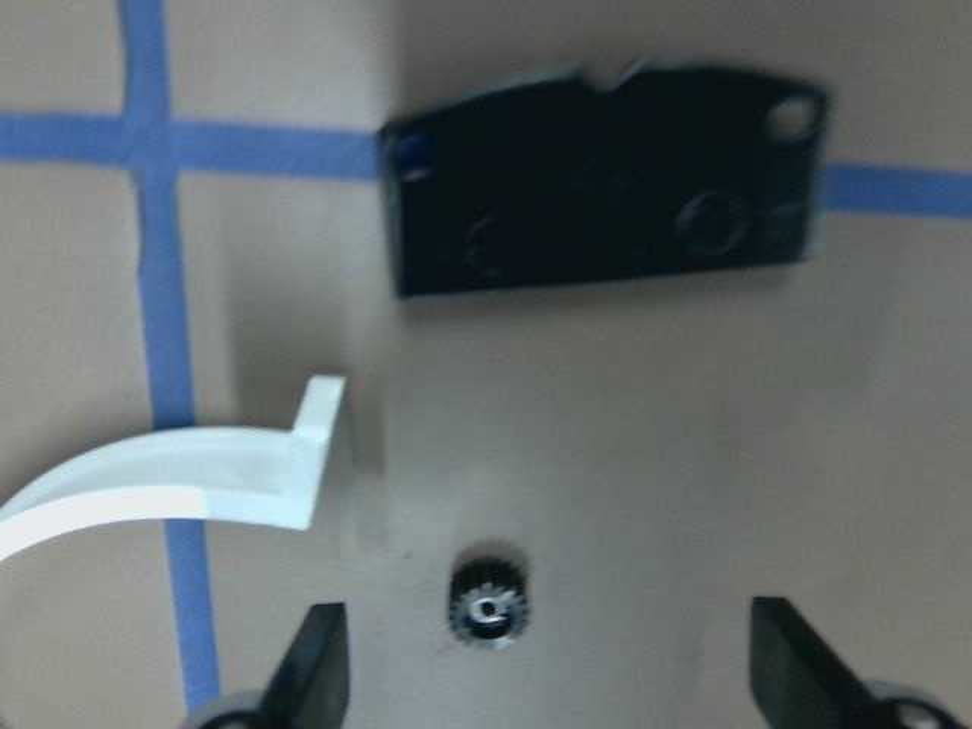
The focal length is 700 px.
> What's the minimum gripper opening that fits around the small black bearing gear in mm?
21 mm
